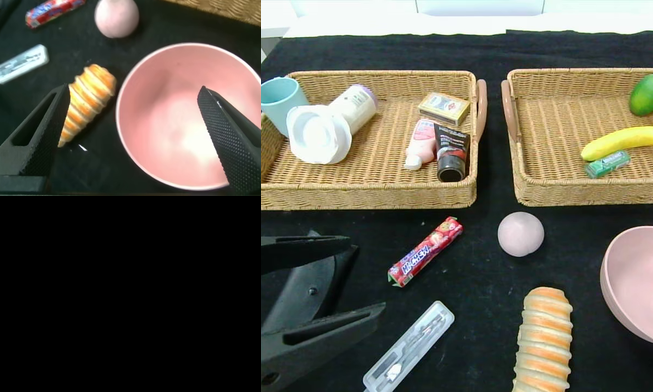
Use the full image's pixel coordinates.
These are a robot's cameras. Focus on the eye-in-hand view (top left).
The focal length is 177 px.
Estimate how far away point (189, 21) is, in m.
0.266
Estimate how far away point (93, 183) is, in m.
0.271
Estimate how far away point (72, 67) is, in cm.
31.9
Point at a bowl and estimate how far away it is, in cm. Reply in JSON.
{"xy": [192, 109], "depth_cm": 24.2}
